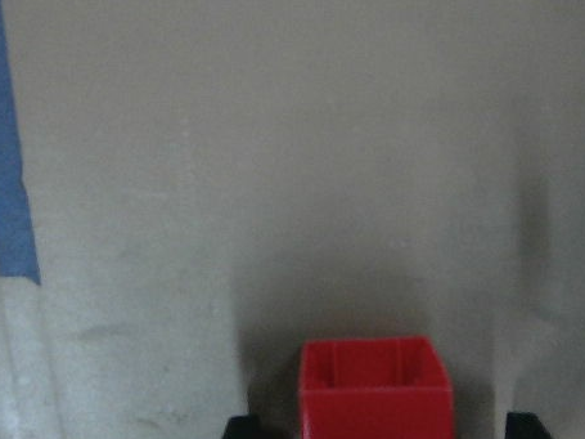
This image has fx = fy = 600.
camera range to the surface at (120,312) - 0.15 m
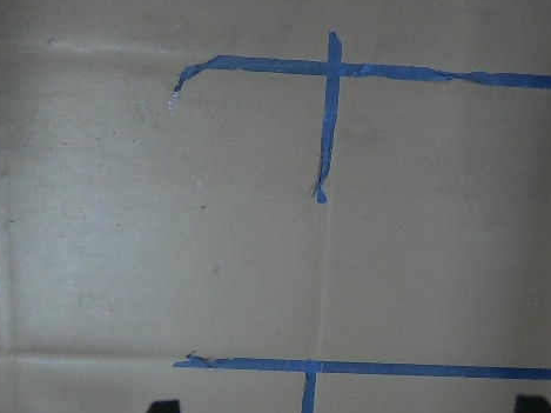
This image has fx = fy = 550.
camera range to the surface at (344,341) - 0.45 m
